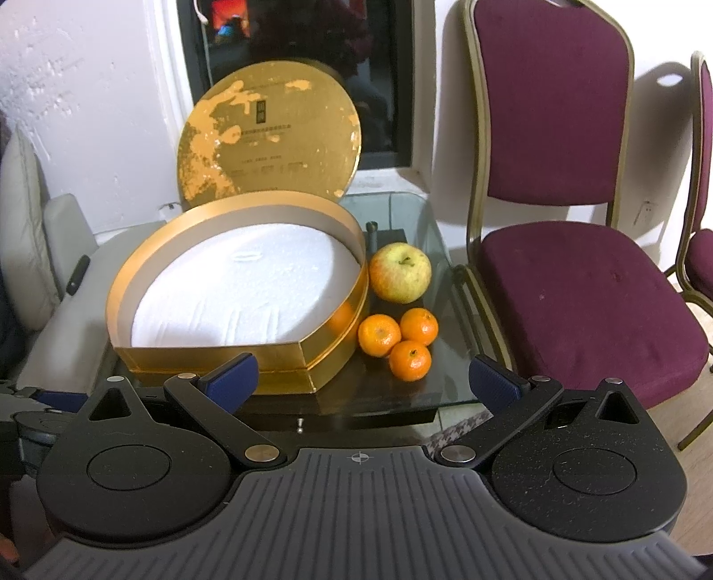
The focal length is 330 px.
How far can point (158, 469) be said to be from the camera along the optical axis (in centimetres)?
4.6

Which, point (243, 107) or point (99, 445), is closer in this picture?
point (99, 445)

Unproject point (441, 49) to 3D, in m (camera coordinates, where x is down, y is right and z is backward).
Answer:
(-0.407, 0.136, -0.468)

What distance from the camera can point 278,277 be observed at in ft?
1.503

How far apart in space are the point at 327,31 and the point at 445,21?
243 mm

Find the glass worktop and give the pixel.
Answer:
(445, 383)

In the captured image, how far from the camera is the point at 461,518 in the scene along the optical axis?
4.0 centimetres

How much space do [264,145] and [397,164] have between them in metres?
0.324

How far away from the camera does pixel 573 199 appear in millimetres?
553

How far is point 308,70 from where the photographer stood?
0.531 meters

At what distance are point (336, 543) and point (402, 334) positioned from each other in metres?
0.337

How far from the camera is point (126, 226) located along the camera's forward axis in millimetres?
661

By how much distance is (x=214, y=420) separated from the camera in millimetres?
67

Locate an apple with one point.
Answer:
(399, 273)

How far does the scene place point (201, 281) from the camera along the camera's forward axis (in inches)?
18.14

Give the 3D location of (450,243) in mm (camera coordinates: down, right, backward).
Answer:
(-90, 201, -752)

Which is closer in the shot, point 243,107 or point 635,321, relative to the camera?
point 635,321

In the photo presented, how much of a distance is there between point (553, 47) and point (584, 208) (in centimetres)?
43.9

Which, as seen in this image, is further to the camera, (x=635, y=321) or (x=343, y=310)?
(x=635, y=321)

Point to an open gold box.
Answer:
(232,352)
